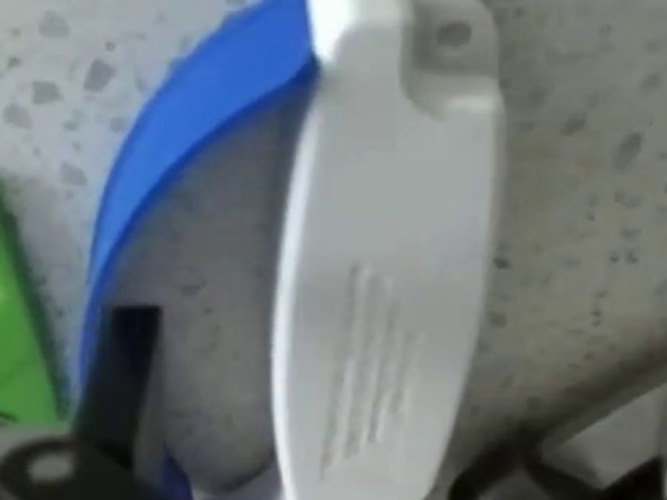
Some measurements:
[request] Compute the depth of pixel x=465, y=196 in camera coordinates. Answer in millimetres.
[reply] Close to 160 mm.
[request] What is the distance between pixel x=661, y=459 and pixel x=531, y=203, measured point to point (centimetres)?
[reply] Around 5.8 cm, point to point.
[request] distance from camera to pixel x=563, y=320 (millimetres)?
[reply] About 197 mm from the camera.
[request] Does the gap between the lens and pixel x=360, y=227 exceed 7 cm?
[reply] Yes
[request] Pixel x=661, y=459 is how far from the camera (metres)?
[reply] I'd estimate 0.208 m.
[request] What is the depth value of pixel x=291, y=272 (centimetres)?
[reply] Maybe 16.7 cm.
